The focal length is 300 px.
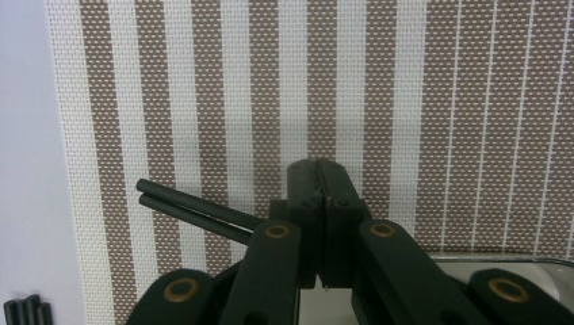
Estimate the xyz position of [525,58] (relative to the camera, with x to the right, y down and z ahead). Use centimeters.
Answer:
(9.1, -4.0, 11.1)

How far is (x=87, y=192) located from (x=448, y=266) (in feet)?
0.517

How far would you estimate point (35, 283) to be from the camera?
137 millimetres

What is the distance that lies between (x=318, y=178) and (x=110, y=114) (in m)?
0.093

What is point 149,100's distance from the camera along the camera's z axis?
0.121 m

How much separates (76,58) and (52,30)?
0.046 feet

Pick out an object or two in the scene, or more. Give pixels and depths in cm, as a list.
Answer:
- striped mat [432, 102]: 11.5 cm

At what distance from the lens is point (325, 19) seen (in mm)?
113

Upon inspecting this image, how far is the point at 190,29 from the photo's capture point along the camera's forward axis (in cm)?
11.6

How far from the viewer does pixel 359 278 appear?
0.243ft

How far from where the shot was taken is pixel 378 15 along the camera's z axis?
0.366ft

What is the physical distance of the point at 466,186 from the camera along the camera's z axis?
12.0cm

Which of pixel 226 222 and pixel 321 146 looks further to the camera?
pixel 321 146

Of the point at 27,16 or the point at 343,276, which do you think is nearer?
the point at 343,276

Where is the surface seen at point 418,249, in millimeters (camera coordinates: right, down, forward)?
(28, 19, 63)

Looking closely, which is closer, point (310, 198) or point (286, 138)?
point (310, 198)

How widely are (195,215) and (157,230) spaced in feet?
0.140

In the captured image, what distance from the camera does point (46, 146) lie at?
0.126 metres
